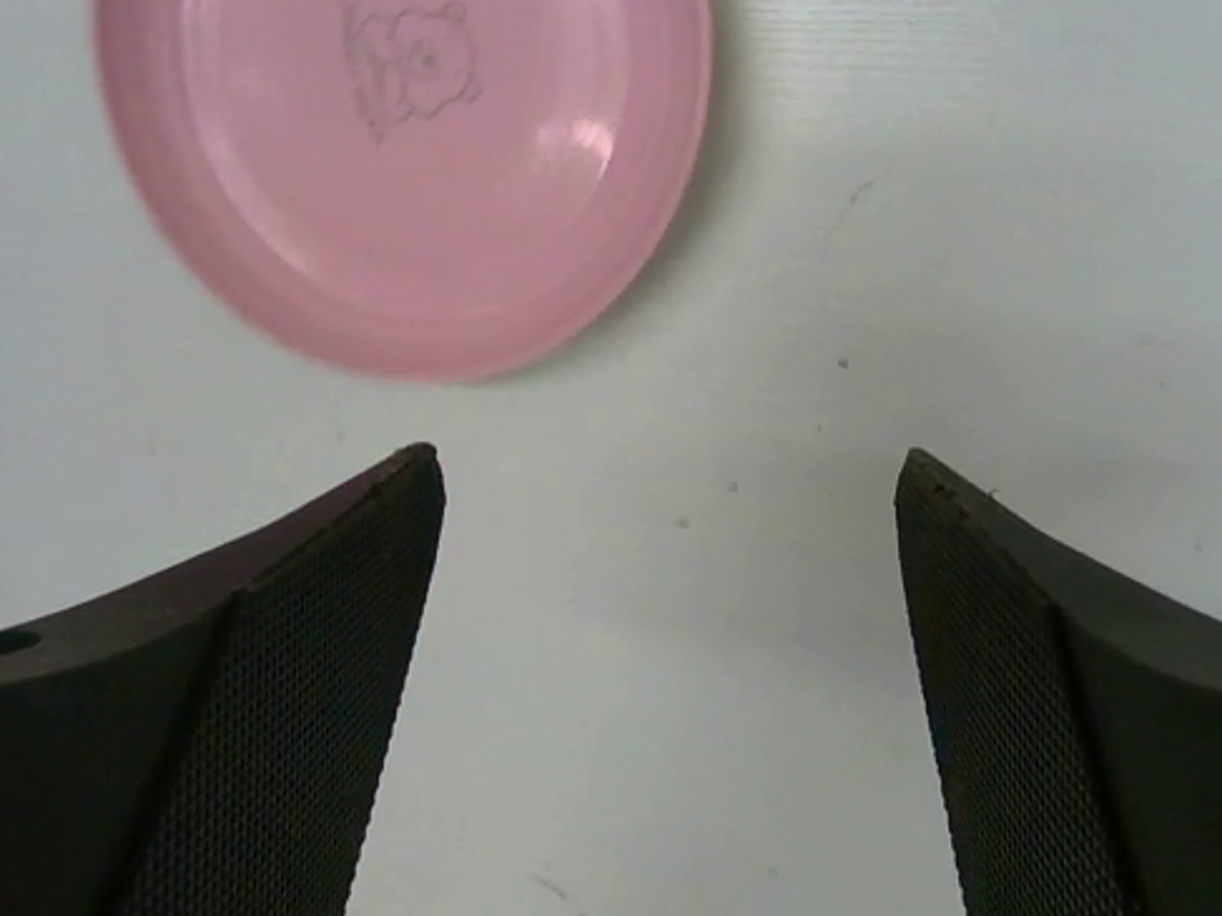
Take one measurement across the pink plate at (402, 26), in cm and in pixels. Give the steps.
Real size ~ 19.6 cm
Edges: (99, 58), (708, 58)
Size in pixels = 708 - 99 = 609 px
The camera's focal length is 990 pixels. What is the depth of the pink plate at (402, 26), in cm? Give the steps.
Distance from the camera = focal length * real size / size in pixels = 990 * 19.6 / 609 = 31.9 cm
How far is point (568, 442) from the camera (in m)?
0.341
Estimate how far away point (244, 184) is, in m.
0.332
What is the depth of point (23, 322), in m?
0.364
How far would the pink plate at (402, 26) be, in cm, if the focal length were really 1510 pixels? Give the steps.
Distance from the camera = focal length * real size / size in pixels = 1510 * 19.6 / 609 = 48.6 cm
